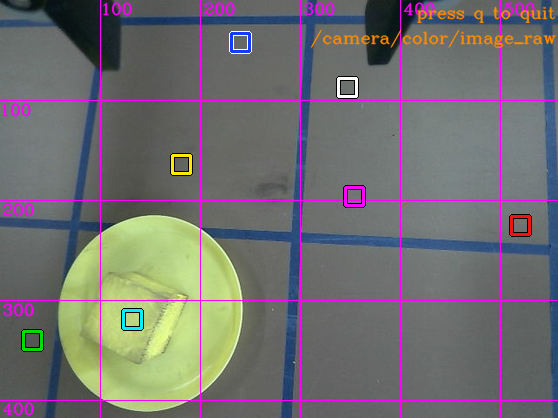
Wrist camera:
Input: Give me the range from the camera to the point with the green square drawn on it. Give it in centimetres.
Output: 42 centimeters
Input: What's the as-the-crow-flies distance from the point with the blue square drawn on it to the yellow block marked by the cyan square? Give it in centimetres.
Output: 31 centimeters
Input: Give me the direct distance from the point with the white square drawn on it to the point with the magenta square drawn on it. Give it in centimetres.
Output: 12 centimeters
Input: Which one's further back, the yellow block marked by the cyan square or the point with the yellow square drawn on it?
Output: the point with the yellow square drawn on it
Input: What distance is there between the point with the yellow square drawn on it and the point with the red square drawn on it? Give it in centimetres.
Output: 34 centimeters
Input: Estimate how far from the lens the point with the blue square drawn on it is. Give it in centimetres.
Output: 45 centimeters
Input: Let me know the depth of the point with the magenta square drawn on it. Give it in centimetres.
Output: 40 centimeters
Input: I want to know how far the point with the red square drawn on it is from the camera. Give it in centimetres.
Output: 38 centimeters
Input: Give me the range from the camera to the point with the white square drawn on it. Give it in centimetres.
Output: 42 centimeters
